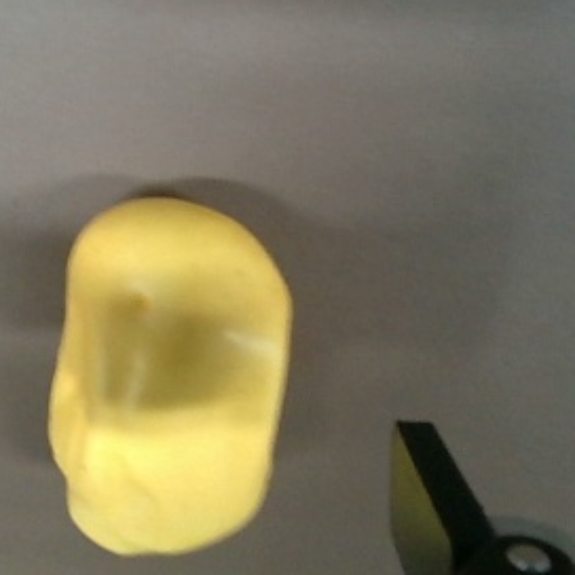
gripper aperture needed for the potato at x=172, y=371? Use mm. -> 50 mm
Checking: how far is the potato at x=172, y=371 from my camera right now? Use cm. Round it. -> 17 cm
